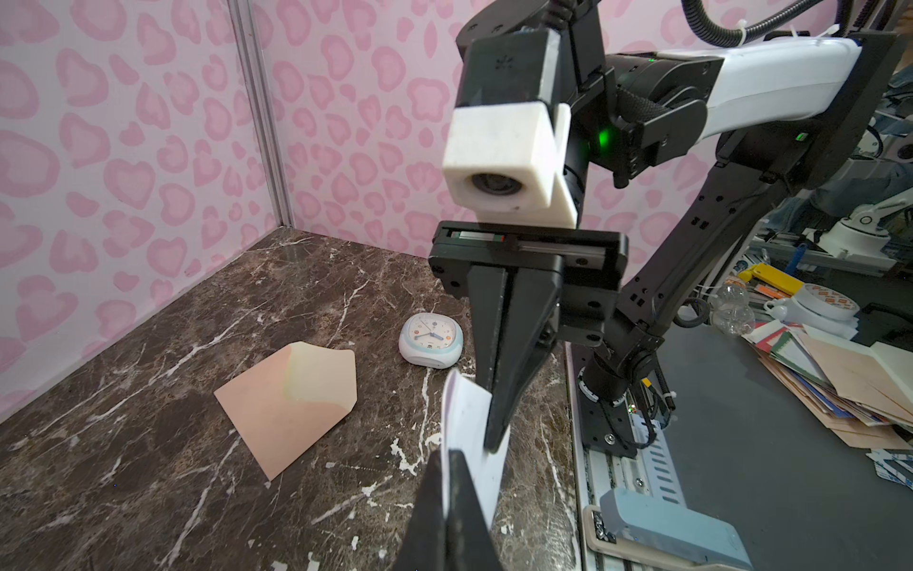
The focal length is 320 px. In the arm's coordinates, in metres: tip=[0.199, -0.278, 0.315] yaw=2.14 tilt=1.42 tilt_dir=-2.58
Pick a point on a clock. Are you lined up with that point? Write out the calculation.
Clock: at (431, 341)
Spot straight below the gripper: below the image
Error right in the image ~ 0.004 m
Error up in the image ~ 0.323 m
Image right, in the arm's axes = (cos(yaw), sin(yaw)) = (cos(2.14), sin(2.14)) = (-0.539, 0.842)
Image up, in the arm's axes = (-sin(yaw), cos(yaw)) = (-0.842, -0.539)
Move = error right * image right + error up * image up = 0.004 * (-0.539, 0.842) + 0.323 * (-0.842, -0.539) = (-0.274, -0.171) m
Goal = tip + move = (0.199, -0.278) + (-0.274, -0.171) = (-0.075, -0.449) m
Length of the move = sqrt((-0.274)**2 + (-0.171)**2) = 0.323 m
Lined up (within 0.02 m)? 0.323 >= 0.02, so no
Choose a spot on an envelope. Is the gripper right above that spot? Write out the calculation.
Envelope: at (292, 395)
Spot straight below the gripper: below the image
Error right in the image ~ -0.186 m
Error up in the image ~ 0.238 m
Image right, in the arm's axes = (cos(yaw), sin(yaw)) = (cos(2.14), sin(2.14)) = (-0.539, 0.842)
Image up, in the arm's axes = (-sin(yaw), cos(yaw)) = (-0.842, -0.539)
Move = error right * image right + error up * image up = -0.186 * (-0.539, 0.842) + 0.238 * (-0.842, -0.539) = (-0.100, -0.285) m
Goal = tip + move = (0.199, -0.278) + (-0.100, -0.285) = (0.099, -0.563) m
Length of the move = sqrt((-0.100)**2 + (-0.285)**2) = 0.302 m
Lined up (within 0.02 m)? 0.302 >= 0.02, so no
